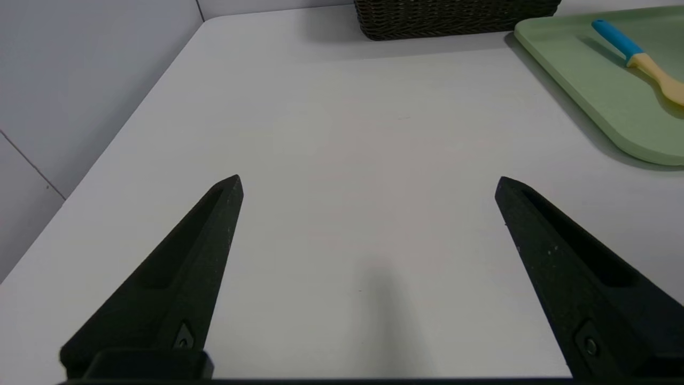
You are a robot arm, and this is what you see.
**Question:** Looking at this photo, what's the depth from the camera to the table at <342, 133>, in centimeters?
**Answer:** 30.5 centimeters.

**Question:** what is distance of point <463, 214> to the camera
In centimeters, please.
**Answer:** 22.8 centimeters.

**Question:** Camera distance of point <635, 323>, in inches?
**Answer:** 2.6 inches.

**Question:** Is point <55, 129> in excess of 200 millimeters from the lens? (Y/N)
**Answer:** Y.

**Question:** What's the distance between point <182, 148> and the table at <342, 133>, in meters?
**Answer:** 0.145 meters.

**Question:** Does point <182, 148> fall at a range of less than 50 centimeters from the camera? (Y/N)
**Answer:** Y.

